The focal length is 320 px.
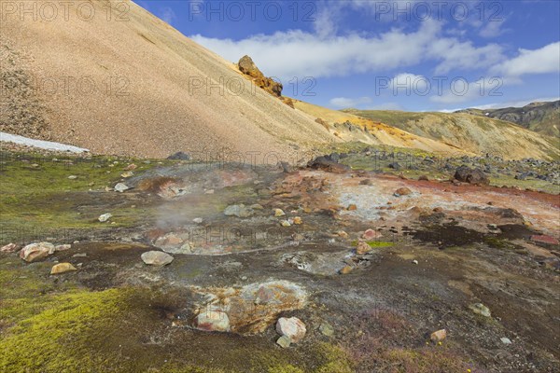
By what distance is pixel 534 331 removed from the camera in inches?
215

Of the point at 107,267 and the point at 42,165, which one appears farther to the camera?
the point at 42,165

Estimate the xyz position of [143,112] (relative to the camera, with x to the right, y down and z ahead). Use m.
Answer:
(-11.64, -6.32, 27.42)

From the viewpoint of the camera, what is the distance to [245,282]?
6305mm

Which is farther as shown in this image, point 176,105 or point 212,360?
point 176,105

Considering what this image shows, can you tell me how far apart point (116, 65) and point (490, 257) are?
111 feet

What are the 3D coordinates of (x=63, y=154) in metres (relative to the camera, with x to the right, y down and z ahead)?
(-13.14, -1.95, 19.52)

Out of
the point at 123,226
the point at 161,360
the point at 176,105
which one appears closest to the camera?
the point at 161,360

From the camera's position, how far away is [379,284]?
6.52 m

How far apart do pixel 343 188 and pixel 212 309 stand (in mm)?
10546

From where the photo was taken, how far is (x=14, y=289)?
5336 mm

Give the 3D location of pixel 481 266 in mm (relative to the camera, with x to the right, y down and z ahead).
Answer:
(4921, 1952, 7883)

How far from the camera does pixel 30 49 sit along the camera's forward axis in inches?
1055

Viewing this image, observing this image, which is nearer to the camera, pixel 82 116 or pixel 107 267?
pixel 107 267

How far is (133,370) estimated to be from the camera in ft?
12.1

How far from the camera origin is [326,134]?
54.3 metres

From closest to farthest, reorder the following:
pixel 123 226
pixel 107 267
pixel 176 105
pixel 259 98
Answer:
pixel 107 267, pixel 123 226, pixel 176 105, pixel 259 98

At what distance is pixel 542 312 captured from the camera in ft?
19.9

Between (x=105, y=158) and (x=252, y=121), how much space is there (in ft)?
73.1

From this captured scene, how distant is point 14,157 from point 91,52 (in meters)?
18.5

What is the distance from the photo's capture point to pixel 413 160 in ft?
87.1

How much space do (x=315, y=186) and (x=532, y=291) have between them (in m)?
9.58

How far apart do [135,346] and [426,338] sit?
4221 millimetres
